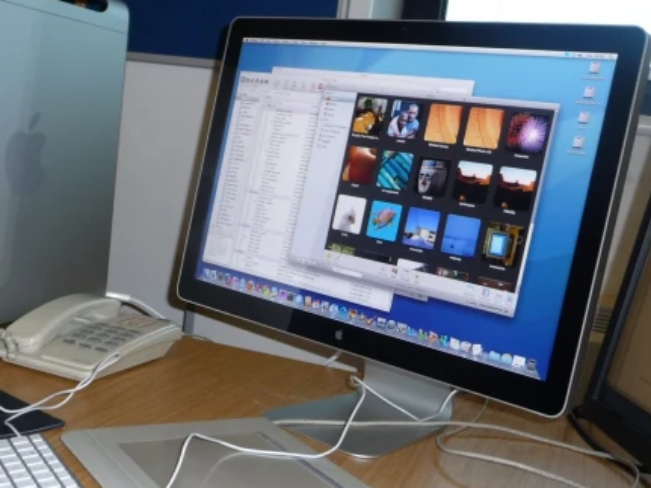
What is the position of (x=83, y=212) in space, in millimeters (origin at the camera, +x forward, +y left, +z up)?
(1118, 336, 43)

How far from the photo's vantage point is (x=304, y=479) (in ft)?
2.31

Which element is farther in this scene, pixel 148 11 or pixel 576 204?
pixel 148 11

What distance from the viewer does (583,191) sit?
727 millimetres

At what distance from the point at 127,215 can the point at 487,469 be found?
0.83m

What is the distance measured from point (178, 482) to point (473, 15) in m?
1.05

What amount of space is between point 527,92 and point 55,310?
2.03ft

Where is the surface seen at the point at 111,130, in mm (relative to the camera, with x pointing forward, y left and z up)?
(1141, 303, 159)

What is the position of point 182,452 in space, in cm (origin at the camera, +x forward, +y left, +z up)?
(72, 13, -19)

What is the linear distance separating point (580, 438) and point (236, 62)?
62 cm

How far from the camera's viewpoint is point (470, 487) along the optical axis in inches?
30.4

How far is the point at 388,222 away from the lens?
2.73 feet

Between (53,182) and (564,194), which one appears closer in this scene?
(564,194)

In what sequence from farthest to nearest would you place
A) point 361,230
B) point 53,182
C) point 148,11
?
1. point 148,11
2. point 53,182
3. point 361,230

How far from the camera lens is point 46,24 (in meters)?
0.98

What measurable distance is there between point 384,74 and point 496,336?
11.9 inches

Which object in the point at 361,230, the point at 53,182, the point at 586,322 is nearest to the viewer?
the point at 586,322

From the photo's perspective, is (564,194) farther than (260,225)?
No

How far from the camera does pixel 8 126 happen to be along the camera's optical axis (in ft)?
3.08

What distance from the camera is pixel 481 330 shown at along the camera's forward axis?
0.77 m

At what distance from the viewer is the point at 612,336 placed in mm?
755

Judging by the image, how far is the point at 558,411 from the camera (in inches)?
28.3

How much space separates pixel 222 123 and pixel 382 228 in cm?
27
